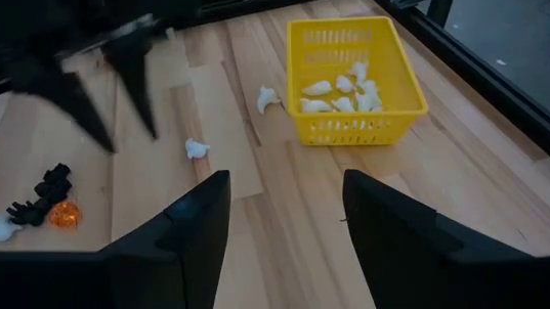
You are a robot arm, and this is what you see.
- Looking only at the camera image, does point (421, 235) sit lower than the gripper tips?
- yes
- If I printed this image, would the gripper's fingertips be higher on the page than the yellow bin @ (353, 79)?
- no
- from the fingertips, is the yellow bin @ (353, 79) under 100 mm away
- no
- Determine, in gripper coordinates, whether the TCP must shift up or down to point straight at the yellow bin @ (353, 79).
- down
